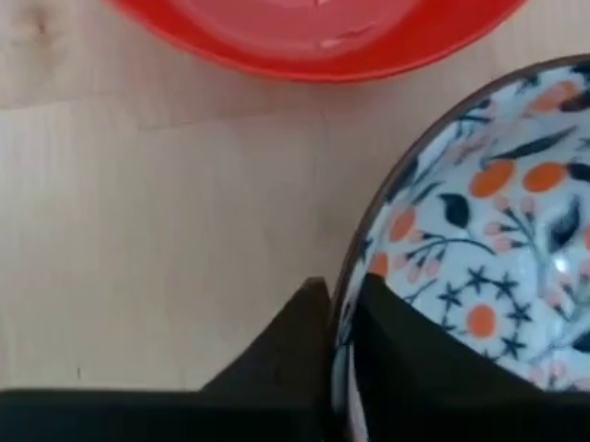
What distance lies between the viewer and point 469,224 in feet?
0.420

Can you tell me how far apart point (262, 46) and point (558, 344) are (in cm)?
12.0

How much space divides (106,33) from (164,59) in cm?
1.7

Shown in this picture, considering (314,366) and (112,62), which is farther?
(112,62)

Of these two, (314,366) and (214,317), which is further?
(214,317)

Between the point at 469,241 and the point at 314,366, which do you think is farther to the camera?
the point at 469,241

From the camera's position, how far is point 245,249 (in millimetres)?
134

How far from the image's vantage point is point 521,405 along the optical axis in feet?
0.130

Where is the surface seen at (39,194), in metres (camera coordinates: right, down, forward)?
(-0.070, -0.007, 0.127)

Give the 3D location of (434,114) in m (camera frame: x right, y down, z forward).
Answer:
(0.040, -0.031, 0.135)

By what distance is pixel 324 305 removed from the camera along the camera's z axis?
8.9cm

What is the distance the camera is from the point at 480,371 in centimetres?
6.4

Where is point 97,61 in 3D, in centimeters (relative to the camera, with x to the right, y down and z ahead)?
(-5.3, -4.3, 12.5)

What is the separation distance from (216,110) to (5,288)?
0.077 m

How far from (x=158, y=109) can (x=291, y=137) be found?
0.038 meters

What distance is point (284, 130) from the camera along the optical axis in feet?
0.433

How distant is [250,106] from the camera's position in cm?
13.0

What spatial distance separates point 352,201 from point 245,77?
0.152 feet

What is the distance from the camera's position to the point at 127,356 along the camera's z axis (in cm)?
13.5

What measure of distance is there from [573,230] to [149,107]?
12.3 cm

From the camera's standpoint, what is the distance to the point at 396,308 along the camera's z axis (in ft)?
0.287
